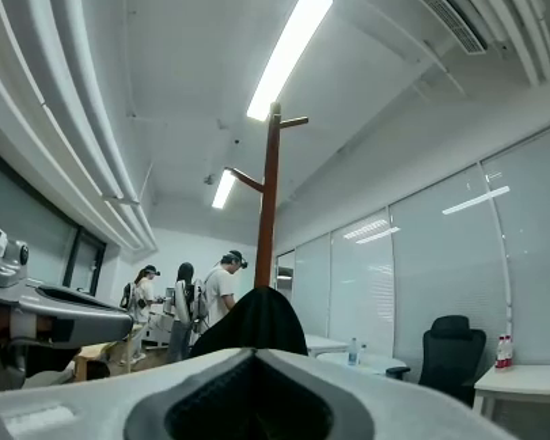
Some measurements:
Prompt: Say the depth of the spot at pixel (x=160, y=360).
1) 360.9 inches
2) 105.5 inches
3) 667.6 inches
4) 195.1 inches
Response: 2

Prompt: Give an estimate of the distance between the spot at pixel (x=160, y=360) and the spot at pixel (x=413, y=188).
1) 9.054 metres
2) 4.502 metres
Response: 2

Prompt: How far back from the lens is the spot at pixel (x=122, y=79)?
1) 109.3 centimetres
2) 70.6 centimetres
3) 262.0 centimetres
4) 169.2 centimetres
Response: 4

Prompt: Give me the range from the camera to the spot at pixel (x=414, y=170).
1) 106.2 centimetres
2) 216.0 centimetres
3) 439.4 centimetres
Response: 2

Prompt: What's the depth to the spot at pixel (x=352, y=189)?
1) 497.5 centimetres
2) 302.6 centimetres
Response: 2

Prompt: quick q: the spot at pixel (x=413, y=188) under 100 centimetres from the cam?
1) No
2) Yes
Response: 1

